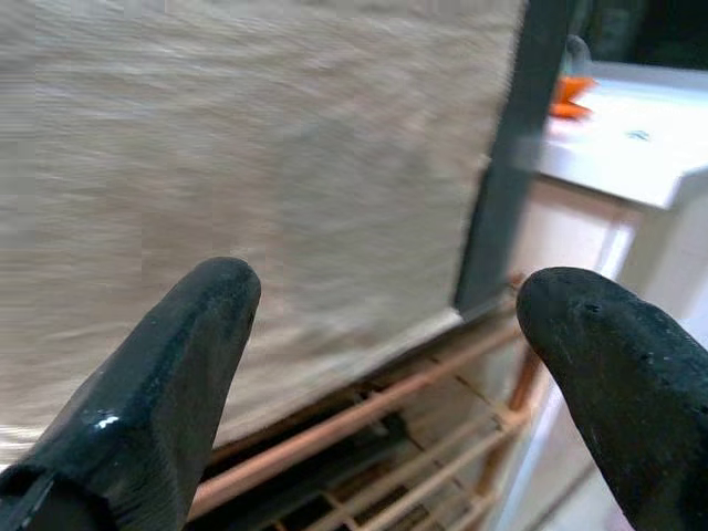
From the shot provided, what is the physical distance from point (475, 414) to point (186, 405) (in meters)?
0.594

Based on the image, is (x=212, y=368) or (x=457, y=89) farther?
(x=457, y=89)

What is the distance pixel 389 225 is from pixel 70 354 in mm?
179

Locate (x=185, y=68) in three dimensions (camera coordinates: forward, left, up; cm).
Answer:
(16.6, 6.3, 7.3)

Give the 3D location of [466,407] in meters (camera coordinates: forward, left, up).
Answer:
(0.593, -0.151, -0.195)

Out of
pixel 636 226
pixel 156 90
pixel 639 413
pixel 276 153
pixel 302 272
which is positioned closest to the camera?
pixel 639 413

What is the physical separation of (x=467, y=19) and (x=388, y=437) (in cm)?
41.8

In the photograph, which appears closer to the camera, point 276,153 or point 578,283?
point 578,283

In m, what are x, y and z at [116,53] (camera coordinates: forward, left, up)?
(0.152, 0.081, 0.071)

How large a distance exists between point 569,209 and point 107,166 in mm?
470

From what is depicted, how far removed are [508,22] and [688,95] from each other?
916mm

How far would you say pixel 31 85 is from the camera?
14.2cm

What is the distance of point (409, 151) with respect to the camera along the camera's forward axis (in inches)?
10.25

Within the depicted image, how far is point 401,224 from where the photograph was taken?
0.931 feet

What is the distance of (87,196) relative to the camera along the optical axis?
16.5cm

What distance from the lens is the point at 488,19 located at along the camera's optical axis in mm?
256

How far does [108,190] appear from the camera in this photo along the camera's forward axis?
169 mm

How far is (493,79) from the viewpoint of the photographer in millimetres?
284

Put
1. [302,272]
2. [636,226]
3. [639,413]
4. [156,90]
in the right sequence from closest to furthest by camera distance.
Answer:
1. [639,413]
2. [156,90]
3. [302,272]
4. [636,226]

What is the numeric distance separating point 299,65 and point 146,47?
0.207 feet

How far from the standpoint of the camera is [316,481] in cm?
44.2

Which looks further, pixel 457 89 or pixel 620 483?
pixel 457 89

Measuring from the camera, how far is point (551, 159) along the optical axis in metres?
0.485
